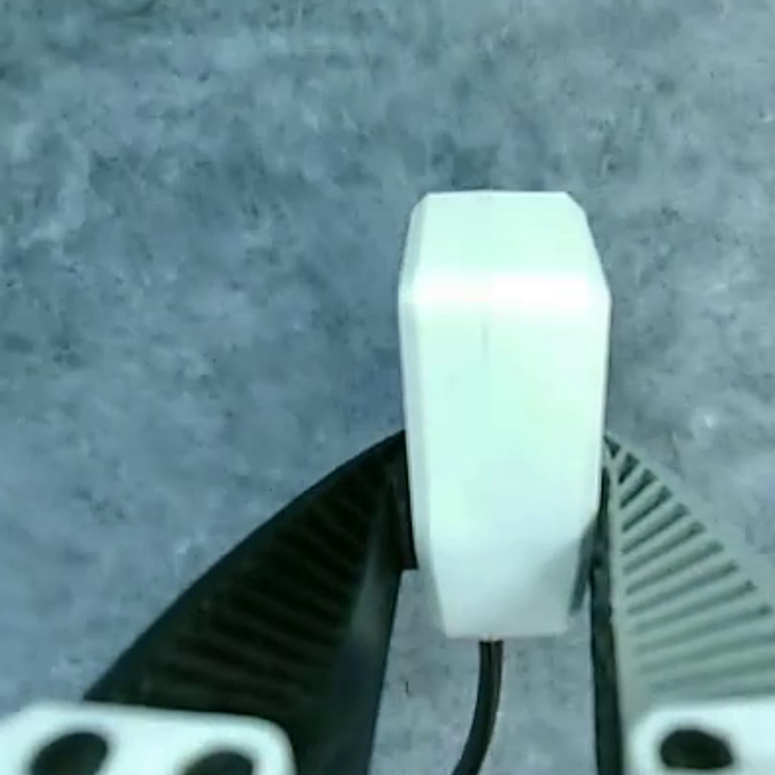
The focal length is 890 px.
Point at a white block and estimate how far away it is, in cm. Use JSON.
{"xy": [503, 294], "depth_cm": 9.3}
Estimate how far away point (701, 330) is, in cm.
12.8
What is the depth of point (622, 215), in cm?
12.3
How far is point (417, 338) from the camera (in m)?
0.095
